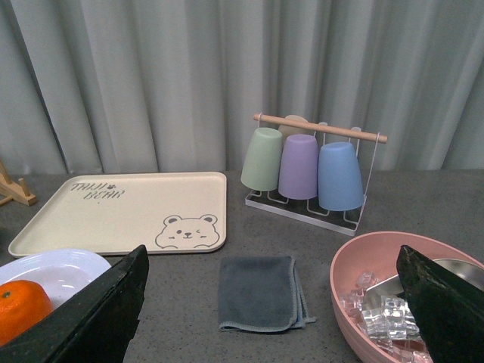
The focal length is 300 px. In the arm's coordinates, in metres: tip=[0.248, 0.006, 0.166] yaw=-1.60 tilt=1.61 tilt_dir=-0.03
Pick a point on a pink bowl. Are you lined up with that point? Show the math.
Pink bowl: pixel (373, 251)
Where the gripper would land if lowered vertically: below the image
Gap right in the image ~ 0.171 m
Gap up in the image ~ 0.252 m
Image right, in the arm's axes = (cos(yaw), sin(yaw)) = (cos(-1.60), sin(-1.60)) = (-0.029, -1.000)
Image up, in the arm's axes = (-sin(yaw), cos(yaw)) = (1.000, -0.029)
Move = gap right * image right + gap up * image up = 0.171 * (-0.029, -1.000) + 0.252 * (1.000, -0.029) = (0.247, -0.178) m
Goal = tip + move = (0.248, 0.006) + (0.247, -0.178) = (0.495, -0.172) m
Distance to move = sqrt(0.247**2 + (-0.178)**2) = 0.304 m
Lined up (within 0.02 m)? 0.304 >= 0.02, so no
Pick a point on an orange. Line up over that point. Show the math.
Orange: pixel (26, 304)
Where the gripper would land if lowered vertically: below the image
Gap right in the image ~ -0.276 m
Gap up in the image ~ 0.173 m
Image right, in the arm's axes = (cos(yaw), sin(yaw)) = (cos(-1.60), sin(-1.60)) = (-0.029, -1.000)
Image up, in the arm's axes = (-sin(yaw), cos(yaw)) = (1.000, -0.029)
Move = gap right * image right + gap up * image up = -0.276 * (-0.029, -1.000) + 0.173 * (1.000, -0.029) = (0.181, 0.271) m
Goal = tip + move = (0.248, 0.006) + (0.181, 0.271) = (0.429, 0.277) m
Distance to move = sqrt(0.181**2 + 0.271**2) = 0.326 m
Lined up before moving (within 0.02 m)? 0.326 >= 0.02, so no
